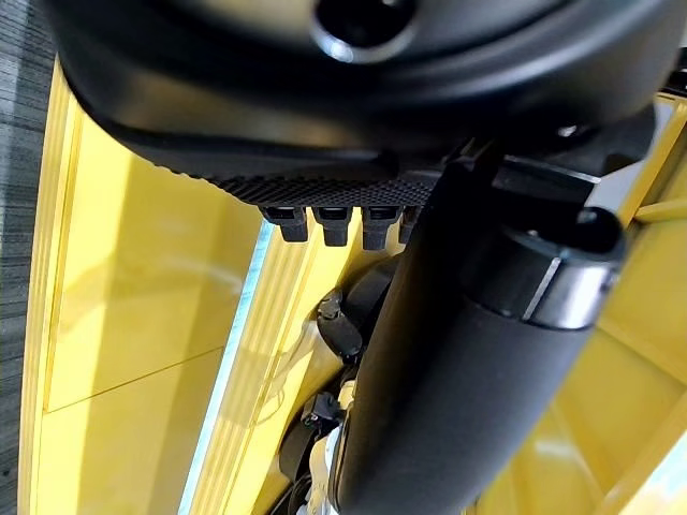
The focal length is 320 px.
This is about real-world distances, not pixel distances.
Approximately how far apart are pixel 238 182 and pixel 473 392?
67 millimetres

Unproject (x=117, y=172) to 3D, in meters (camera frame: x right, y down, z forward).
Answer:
(-0.361, -0.149, 0.485)

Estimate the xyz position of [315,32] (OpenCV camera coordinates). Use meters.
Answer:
(-0.006, -0.030, 0.041)

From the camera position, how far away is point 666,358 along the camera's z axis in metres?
0.31

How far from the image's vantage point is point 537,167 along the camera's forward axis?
2.03 inches

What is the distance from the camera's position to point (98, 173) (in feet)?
1.52

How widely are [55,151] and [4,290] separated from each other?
1.065ft

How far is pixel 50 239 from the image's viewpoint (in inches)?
17.69

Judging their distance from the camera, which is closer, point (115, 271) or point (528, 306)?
point (528, 306)

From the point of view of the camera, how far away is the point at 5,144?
1.641 feet

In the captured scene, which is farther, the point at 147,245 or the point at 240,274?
the point at 240,274

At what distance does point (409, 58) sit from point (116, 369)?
759mm

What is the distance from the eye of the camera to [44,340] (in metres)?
0.48

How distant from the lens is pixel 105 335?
0.56 meters

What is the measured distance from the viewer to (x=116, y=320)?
57.1 cm

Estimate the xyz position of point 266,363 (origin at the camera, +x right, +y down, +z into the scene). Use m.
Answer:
(-0.103, 0.102, 0.362)

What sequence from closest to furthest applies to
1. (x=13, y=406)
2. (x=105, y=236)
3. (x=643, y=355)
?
(x=643, y=355)
(x=105, y=236)
(x=13, y=406)

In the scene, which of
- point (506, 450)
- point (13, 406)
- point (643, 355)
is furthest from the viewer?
point (13, 406)

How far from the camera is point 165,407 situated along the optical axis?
2.500 feet

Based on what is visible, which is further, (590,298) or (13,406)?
(13,406)

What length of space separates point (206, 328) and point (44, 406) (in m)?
0.31

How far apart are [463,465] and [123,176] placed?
599 millimetres

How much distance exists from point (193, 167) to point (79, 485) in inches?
34.80
